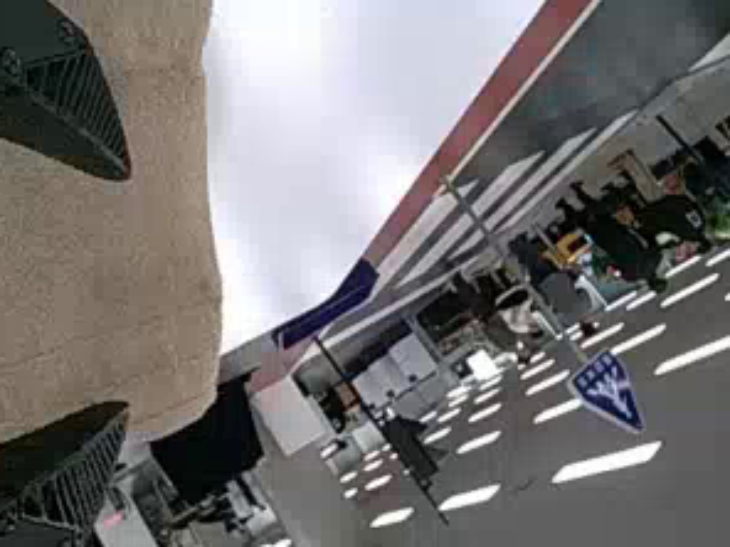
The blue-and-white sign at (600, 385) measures 48.3 centimetres across.
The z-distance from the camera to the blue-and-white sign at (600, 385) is 320.1 centimetres.
